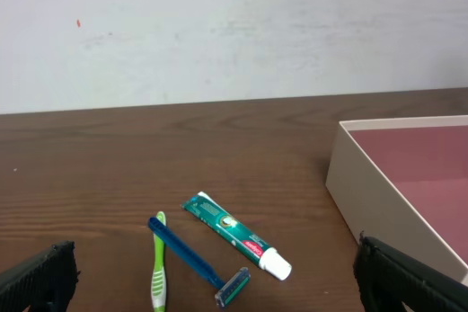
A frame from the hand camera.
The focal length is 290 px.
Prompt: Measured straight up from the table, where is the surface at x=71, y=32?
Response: ~15.3 cm

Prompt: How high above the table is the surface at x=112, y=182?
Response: ~0.0 cm

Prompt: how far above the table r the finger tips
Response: ~16.6 cm

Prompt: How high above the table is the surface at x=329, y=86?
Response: ~2.0 cm

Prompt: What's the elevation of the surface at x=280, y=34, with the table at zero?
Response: ~12.9 cm

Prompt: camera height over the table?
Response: ~24.5 cm

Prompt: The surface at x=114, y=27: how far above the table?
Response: ~15.6 cm

